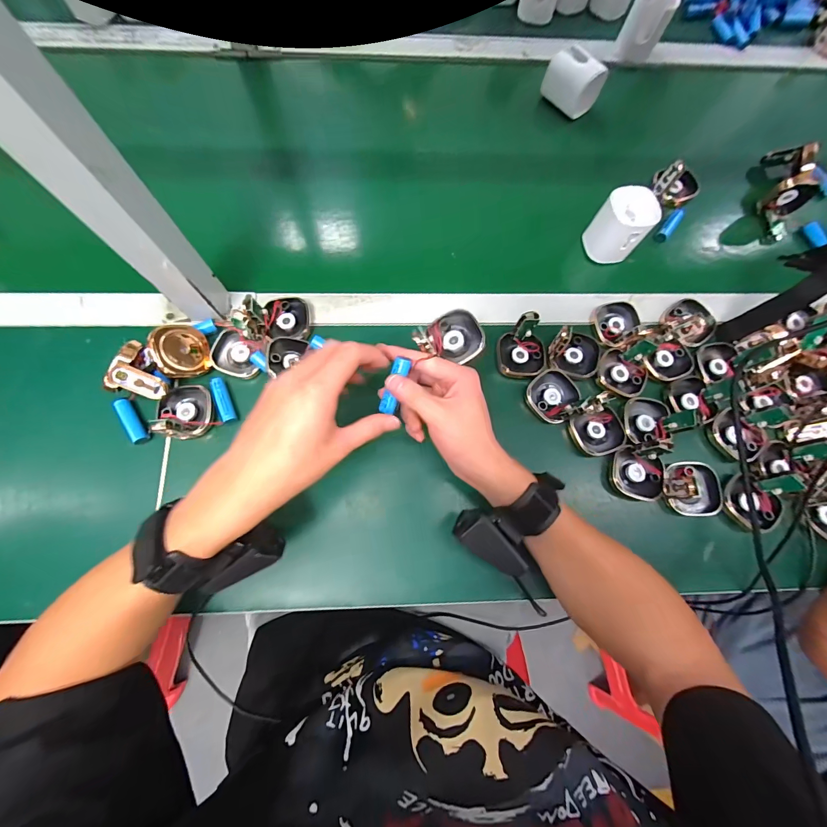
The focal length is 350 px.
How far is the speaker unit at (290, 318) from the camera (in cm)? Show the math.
Endpoints: (265, 318), (312, 318)
Physical size ~ 5.3 cm
Size in pixels = 312 - 265 = 47 px
Depth = focal length * physical size / size in pixels = 350 * 5.3 / 47 = 39.5 cm
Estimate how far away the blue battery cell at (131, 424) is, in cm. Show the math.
Endpoints: (119, 398), (143, 443)
Physical size ~ 5.2 cm
Size in pixels = sqrt((143 - 119)**2 + (443 - 398)**2) = 51 px
Depth = focal length * physical size / size in pixels = 350 * 5.2 / 51 = 35.7 cm
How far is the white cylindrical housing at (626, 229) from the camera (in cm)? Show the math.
Endpoints: (652, 190), (589, 259)
Physical size ~ 11.0 cm
Size in pixels = sqrt((652 - 589)**2 + (259 - 190)**2) = 93 px
Depth = focal length * physical size / size in pixels = 350 * 11.0 / 93 = 41.4 cm
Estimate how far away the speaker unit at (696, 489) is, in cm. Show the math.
Endpoints: (662, 489), (721, 489)
Physical size ~ 5.8 cm
Size in pixels = 721 - 662 = 59 px
Depth = focal length * physical size / size in pixels = 350 * 5.8 / 59 = 34.4 cm
